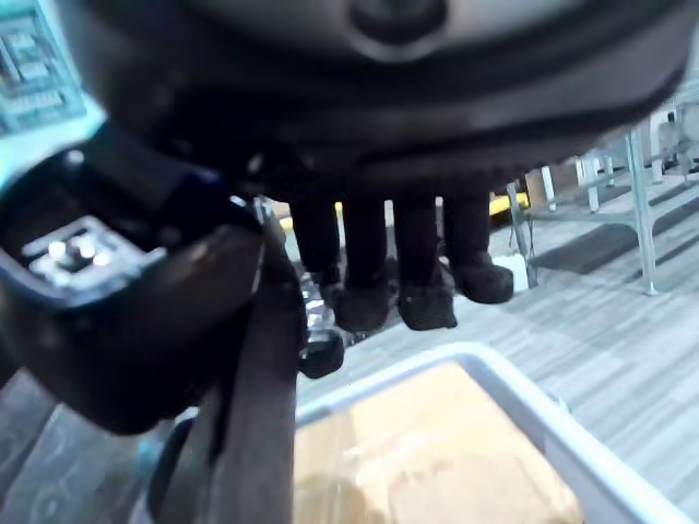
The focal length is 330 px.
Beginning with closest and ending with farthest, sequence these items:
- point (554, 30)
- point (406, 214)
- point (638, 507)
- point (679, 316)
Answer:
point (554, 30), point (406, 214), point (638, 507), point (679, 316)

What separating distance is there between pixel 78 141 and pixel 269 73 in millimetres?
44

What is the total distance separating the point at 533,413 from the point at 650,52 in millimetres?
244

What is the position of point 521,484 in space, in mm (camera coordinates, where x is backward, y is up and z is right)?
(-189, -123, 94)

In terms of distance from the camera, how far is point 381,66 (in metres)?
0.044

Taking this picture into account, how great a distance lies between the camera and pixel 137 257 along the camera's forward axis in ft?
0.167

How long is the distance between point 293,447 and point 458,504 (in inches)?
7.09

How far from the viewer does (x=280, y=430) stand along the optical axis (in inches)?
2.32

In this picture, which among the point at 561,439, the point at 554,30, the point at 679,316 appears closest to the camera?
the point at 554,30

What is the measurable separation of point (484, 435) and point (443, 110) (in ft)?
0.770

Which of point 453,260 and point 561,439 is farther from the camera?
point 561,439

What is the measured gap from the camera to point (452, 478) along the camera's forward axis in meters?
0.206

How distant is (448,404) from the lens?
26.0 centimetres

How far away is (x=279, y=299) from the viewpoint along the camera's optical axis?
7.2cm

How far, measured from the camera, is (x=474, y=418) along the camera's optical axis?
0.788 ft

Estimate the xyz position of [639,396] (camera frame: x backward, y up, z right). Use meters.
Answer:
(-0.829, -0.322, 0.716)

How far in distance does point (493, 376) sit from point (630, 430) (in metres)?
0.772

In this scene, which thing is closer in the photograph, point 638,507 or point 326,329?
point 326,329

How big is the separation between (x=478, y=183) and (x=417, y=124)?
0.081 ft

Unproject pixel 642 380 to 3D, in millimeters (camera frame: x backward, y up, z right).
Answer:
(-862, -292, 754)

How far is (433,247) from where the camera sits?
0.102m

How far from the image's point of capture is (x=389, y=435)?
0.831 feet

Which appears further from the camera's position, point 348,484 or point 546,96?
point 348,484
